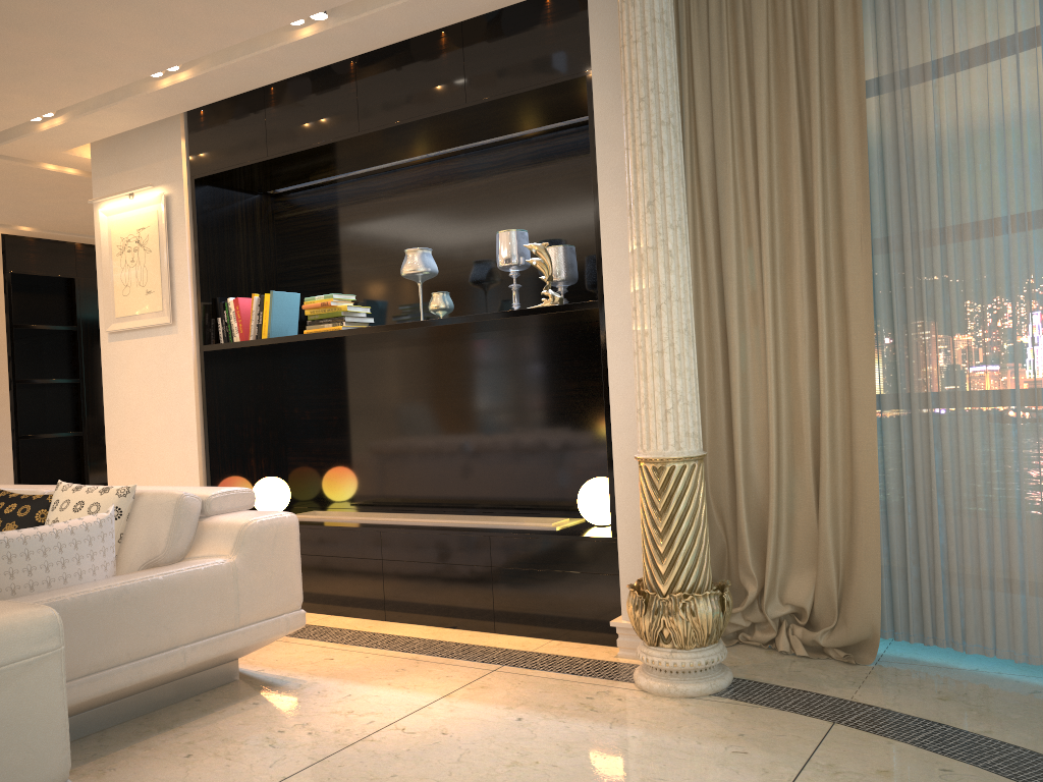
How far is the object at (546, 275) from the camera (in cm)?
392.4
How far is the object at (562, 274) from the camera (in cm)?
415.6
